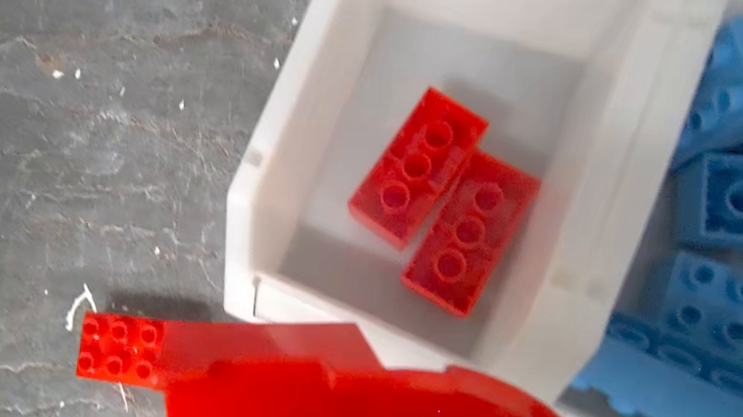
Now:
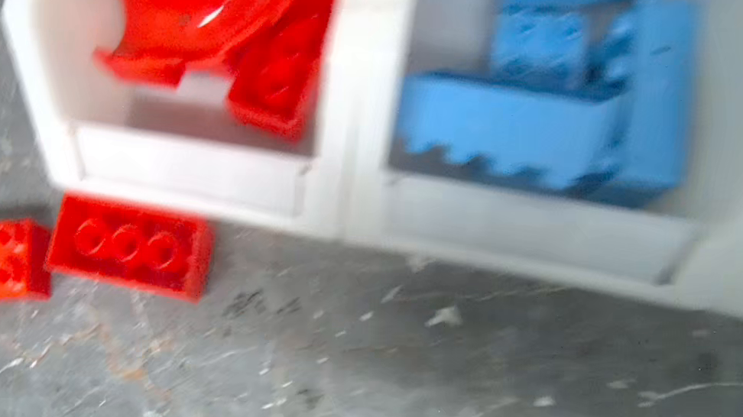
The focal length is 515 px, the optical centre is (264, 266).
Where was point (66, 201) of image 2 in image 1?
[231, 327]
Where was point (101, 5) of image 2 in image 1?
[298, 163]
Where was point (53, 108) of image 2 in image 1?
[247, 263]
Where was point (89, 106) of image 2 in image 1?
[269, 248]
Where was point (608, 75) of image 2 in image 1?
out of view
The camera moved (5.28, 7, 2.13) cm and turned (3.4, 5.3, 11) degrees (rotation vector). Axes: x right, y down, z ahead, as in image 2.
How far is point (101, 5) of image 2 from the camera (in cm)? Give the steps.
In image 1: (298, 163)
Lens distortion: small, but non-square pixels can throw off triangulation
Depth ≈ 20.9 cm
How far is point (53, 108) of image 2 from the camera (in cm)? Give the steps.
In image 1: (247, 263)
Lens distortion: small, but non-square pixels can throw off triangulation
Depth ≈ 19.2 cm
